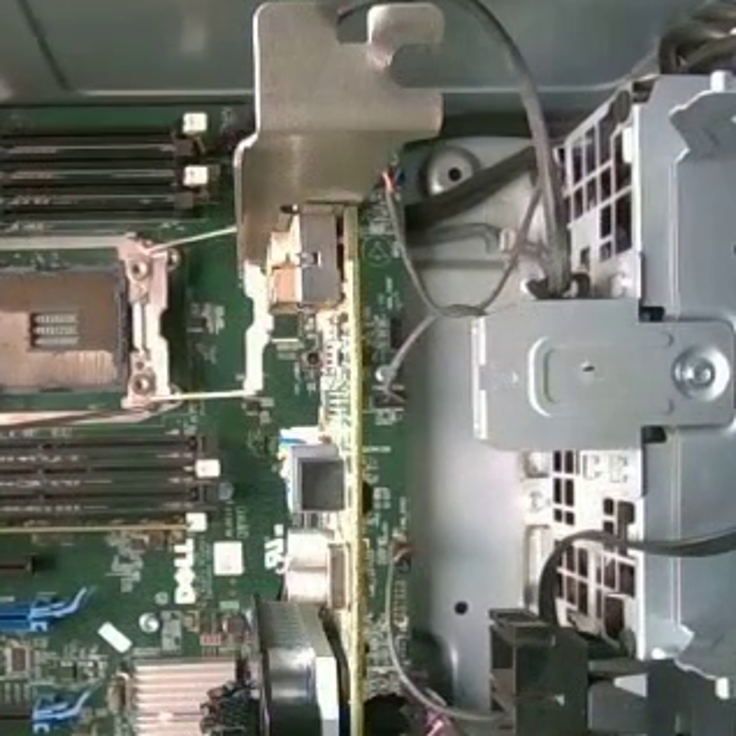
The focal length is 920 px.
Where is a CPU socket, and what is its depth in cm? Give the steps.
Pixel: (52, 316)
Edges: (45, 237), (51, 415)
Size in the image = √((51 − 45)² + (415 − 237)²) = 178 px
Real size ≈ 7.3 cm
Depth = focal length × real size / size in the image = 920 × 7.3 / 178 = 37.7 cm
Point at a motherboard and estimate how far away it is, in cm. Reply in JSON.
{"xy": [24, 435], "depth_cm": 37.2}
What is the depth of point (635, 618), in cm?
30.7
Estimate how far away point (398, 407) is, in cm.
37.1
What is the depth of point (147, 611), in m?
0.376
